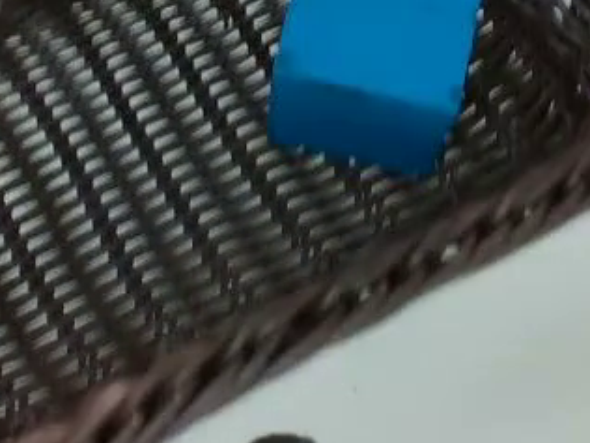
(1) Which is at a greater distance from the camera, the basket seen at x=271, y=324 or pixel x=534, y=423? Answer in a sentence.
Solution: That's pixel x=534, y=423.
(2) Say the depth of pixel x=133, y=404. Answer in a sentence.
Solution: It's about 26.4 centimeters away.
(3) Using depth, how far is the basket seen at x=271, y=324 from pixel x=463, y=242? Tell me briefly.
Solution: Somewhere around 5.2 centimeters.
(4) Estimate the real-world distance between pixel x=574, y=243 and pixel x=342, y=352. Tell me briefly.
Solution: Approximately 11.0 centimeters.
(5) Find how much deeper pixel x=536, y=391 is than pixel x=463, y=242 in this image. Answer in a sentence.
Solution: I'd say 18.2 centimeters.
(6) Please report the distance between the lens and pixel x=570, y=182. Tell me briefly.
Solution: Approximately 28.8 centimeters.
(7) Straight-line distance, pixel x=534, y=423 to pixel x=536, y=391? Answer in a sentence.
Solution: It's about 1.3 centimeters.
